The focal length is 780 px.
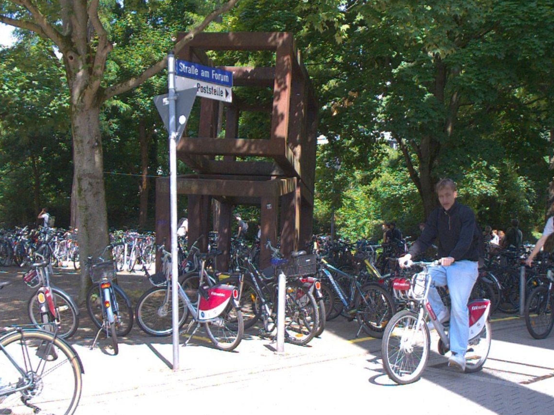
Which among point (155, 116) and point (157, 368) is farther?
point (155, 116)

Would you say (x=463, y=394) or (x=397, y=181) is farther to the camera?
(x=397, y=181)

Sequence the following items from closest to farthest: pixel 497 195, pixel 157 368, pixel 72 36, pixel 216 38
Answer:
pixel 157 368 < pixel 72 36 < pixel 216 38 < pixel 497 195

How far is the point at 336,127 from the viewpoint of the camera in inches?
767

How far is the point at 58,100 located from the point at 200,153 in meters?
5.83

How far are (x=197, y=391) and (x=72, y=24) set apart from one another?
5.55 metres

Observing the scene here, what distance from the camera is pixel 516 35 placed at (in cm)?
1330

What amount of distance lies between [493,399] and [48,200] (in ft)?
131

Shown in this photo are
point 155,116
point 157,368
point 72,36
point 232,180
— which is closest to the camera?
point 157,368

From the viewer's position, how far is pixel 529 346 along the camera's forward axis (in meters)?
9.71

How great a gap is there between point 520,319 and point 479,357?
421 centimetres

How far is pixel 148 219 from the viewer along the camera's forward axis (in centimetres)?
4374

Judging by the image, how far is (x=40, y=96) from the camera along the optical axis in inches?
690

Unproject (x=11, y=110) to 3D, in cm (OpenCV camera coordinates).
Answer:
(-608, -212, 1776)

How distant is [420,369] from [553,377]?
128 cm

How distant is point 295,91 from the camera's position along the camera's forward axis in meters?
16.2

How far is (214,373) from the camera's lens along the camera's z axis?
7.23 m

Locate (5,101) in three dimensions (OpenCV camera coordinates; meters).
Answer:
(-5.89, -2.19, 16.83)

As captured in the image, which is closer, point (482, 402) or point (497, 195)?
point (482, 402)

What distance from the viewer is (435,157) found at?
17.5 metres

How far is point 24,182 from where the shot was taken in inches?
1669

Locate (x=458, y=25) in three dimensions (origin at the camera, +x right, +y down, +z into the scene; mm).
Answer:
(2230, -2139, 9664)

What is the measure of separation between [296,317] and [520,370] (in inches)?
99.6
